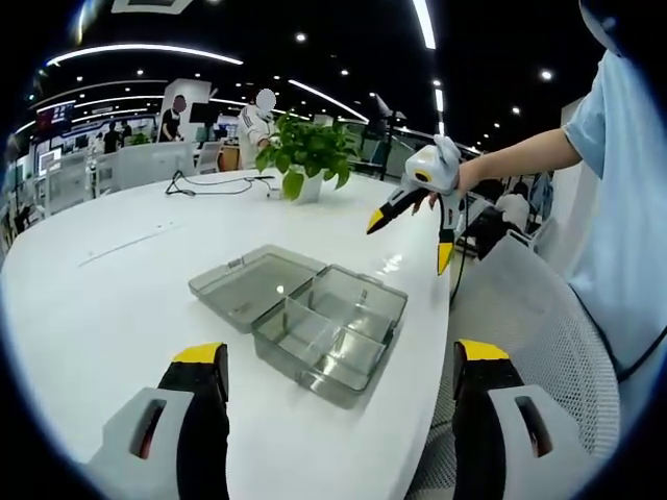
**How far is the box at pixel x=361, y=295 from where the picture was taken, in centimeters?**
30.9 centimeters

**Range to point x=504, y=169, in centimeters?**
28.3 centimeters

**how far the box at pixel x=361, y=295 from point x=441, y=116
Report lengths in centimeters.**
571.3 centimeters

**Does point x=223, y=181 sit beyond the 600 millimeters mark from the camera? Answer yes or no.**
yes

